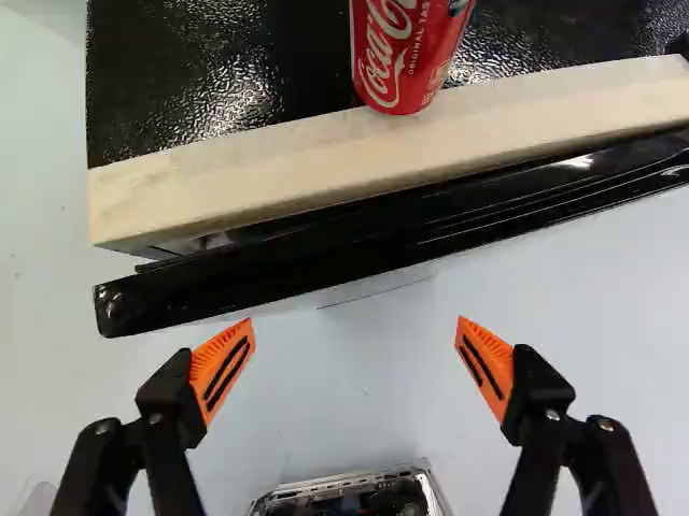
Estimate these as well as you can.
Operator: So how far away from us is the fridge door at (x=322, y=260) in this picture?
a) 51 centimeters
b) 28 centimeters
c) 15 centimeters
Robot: c
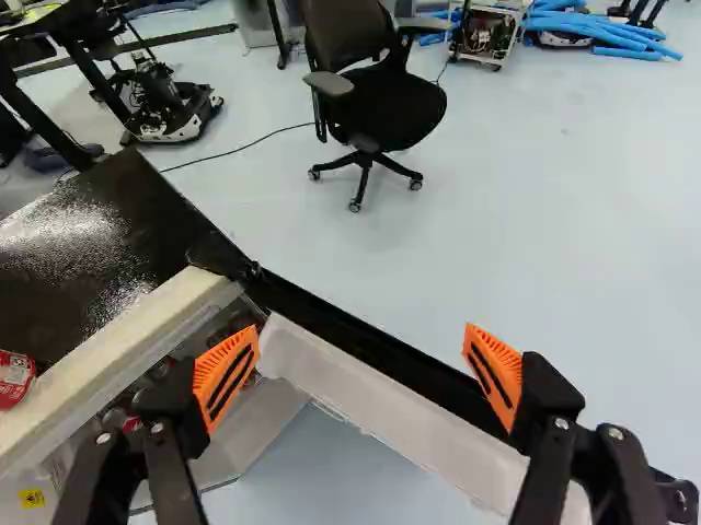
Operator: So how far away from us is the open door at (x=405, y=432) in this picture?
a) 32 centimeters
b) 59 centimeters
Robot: a
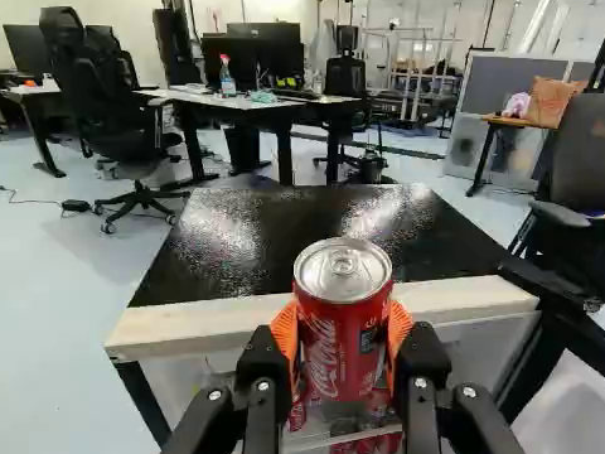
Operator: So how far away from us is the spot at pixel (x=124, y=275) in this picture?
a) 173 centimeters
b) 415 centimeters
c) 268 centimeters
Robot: a
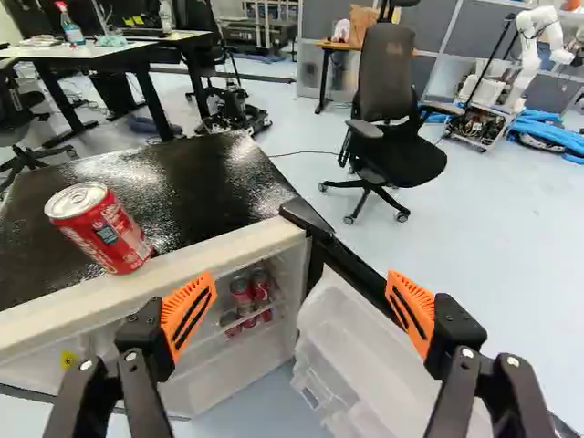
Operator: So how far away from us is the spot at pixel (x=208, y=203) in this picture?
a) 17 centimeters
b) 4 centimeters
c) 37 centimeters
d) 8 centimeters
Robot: c
